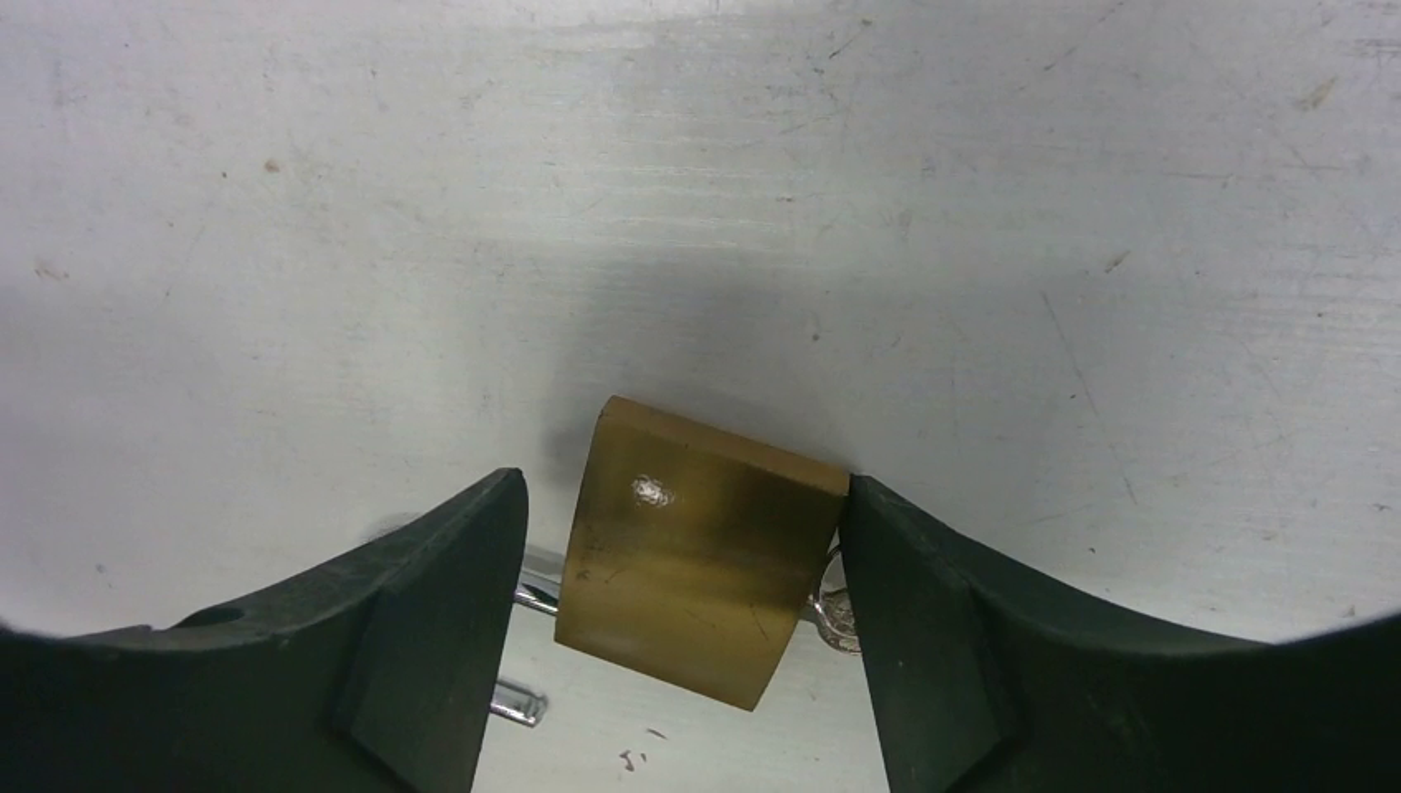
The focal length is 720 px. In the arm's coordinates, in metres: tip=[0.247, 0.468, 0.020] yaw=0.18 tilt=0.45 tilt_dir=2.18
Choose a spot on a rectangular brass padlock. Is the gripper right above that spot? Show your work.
Rectangular brass padlock: at (707, 511)
Going straight down, the gripper lands at: (680, 483)
Gap right in the picture ≈ 0.007 m
Gap up in the picture ≈ 0.001 m
Picture right, in the arm's axes = (cos(yaw), sin(yaw)) = (cos(0.18), sin(0.18)) = (0.984, 0.179)
Picture up, in the arm's axes = (-sin(yaw), cos(yaw)) = (-0.179, 0.984)
Move = gap right × picture right + gap up × picture up = 0.007 × (0.984, 0.179) + 0.001 × (-0.179, 0.984) = (0.007, 0.002) m
Goal = tip + move = (0.247, 0.468) + (0.007, 0.002) = (0.254, 0.470) m
Distance to move = √(0.007² + 0.002²) = 0.007 m
Lined up (within 0.02 m)? 0.007 < 0.02, so yes
